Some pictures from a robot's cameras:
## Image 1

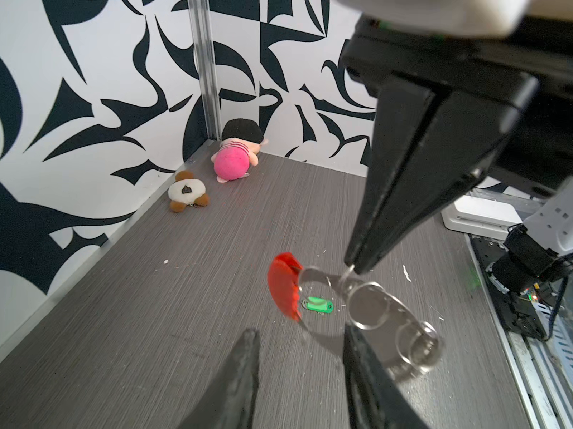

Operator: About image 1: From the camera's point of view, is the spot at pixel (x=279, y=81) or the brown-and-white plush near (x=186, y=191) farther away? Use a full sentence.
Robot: Between the brown-and-white plush near (x=186, y=191) and the spot at pixel (x=279, y=81), the object deeper in the scene is the spot at pixel (x=279, y=81).
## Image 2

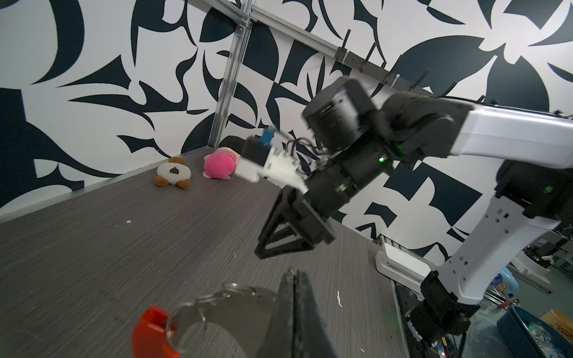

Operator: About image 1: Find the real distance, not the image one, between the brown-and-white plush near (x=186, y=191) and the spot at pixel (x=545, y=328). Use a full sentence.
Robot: The distance separating the brown-and-white plush near (x=186, y=191) and the spot at pixel (x=545, y=328) is roughly 0.735 meters.
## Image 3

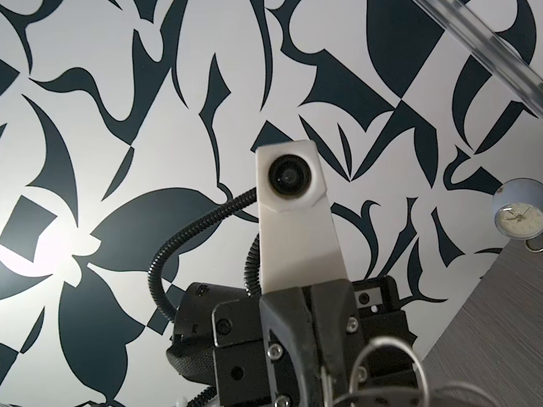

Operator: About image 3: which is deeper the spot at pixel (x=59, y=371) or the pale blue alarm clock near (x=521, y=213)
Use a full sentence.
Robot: Of the two, the spot at pixel (x=59, y=371) and the pale blue alarm clock near (x=521, y=213), the farther is the spot at pixel (x=59, y=371).
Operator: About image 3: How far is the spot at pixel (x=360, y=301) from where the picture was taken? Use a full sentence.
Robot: The spot at pixel (x=360, y=301) lies at roughly 0.188 meters from the camera.
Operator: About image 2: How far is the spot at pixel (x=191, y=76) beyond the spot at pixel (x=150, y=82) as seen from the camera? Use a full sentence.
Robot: The range offset of the spot at pixel (x=191, y=76) beyond the spot at pixel (x=150, y=82) is 0.106 meters.
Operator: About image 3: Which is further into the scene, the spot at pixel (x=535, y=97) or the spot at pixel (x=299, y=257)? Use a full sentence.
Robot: As for the spot at pixel (x=535, y=97) and the spot at pixel (x=299, y=257), the farther away is the spot at pixel (x=535, y=97).
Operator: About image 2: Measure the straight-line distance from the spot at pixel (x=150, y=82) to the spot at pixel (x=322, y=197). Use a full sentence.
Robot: The segment joining the spot at pixel (x=150, y=82) and the spot at pixel (x=322, y=197) has a length of 0.494 meters.
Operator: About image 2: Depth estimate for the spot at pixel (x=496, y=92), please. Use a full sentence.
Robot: The range from the camera to the spot at pixel (x=496, y=92) is 0.546 meters.
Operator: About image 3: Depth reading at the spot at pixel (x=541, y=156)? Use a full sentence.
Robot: The spot at pixel (x=541, y=156) is at a depth of 0.597 meters.
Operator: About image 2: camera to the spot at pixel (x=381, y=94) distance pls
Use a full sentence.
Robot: From where the picture was taken, the spot at pixel (x=381, y=94) is about 0.621 meters away.
